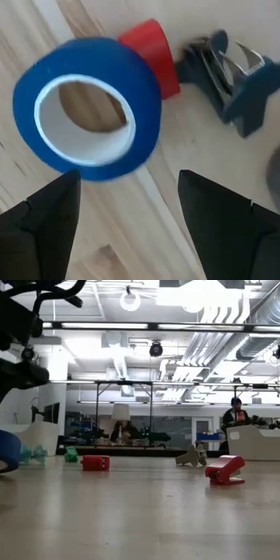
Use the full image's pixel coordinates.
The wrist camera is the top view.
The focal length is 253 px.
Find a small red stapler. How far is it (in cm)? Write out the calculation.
Position in the image: (154, 55)
Opposite edges: (135, 26), (178, 85)
Span in the image = sqrt((178 - 135)**2 + (85 - 26)**2) = 73 px
Physical span ~ 3.5 cm
Depth = focal length * physical span / span in the image = 253 * 3.5 / 73 = 12.1 cm
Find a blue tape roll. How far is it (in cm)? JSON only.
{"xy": [86, 109], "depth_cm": 14.0}
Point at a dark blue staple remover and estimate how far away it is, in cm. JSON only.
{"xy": [239, 78], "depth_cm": 9.9}
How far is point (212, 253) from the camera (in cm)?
8.0
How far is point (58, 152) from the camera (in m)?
0.116
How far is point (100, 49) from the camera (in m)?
0.100
